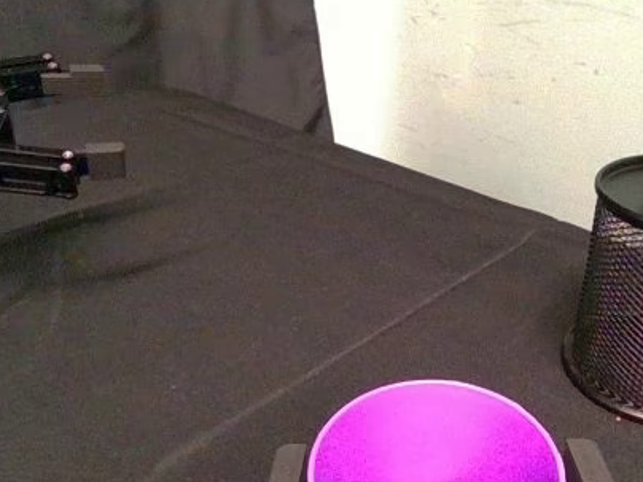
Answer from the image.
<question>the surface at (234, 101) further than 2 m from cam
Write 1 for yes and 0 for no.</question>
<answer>0</answer>
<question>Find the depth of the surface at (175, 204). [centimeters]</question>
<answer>Depth: 51.1 cm.</answer>
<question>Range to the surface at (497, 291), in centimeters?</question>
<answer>Around 37.0 cm.</answer>
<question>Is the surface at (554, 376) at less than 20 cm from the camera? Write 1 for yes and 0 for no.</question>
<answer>0</answer>
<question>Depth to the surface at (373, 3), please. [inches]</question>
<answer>Estimated at 35.9 in.</answer>
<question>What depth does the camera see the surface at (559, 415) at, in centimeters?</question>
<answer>About 27.5 cm from the camera.</answer>
